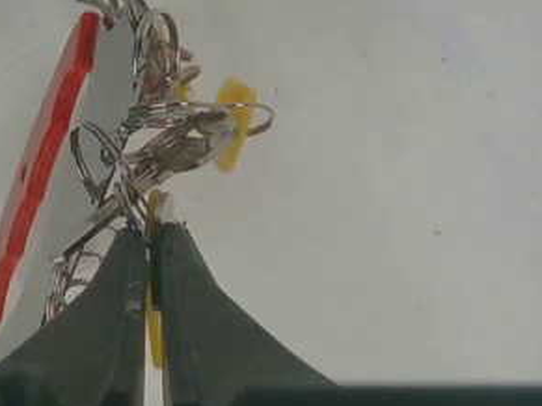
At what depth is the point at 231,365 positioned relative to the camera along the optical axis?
0.081m

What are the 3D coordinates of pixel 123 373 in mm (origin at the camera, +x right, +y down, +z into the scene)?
(-16, 18, 77)

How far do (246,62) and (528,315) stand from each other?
0.595 feet

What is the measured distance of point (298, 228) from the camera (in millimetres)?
319

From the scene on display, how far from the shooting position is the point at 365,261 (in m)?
0.332

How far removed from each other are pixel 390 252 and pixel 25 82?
17.5cm

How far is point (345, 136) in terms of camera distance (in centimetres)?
32.2

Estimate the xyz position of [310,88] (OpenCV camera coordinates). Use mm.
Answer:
(16, -49, 314)

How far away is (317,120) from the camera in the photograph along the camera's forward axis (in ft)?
1.039

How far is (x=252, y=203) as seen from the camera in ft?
1.017

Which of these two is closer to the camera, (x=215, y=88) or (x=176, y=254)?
(x=176, y=254)

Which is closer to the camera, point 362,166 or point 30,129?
point 30,129

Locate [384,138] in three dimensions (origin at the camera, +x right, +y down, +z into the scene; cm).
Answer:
(4.9, -2.9, 33.0)

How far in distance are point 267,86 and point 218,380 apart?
24.2cm

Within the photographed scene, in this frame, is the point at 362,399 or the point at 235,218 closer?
the point at 362,399

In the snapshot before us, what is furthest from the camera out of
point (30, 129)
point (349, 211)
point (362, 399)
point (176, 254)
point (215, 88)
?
point (349, 211)

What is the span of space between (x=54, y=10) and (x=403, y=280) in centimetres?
19.2

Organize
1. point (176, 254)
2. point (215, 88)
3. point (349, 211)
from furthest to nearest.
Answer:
1. point (349, 211)
2. point (215, 88)
3. point (176, 254)

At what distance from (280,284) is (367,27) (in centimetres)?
11.8

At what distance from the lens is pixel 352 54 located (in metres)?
0.320

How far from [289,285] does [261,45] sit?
0.338 ft

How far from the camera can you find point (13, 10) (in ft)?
0.880

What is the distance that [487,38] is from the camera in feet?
1.125
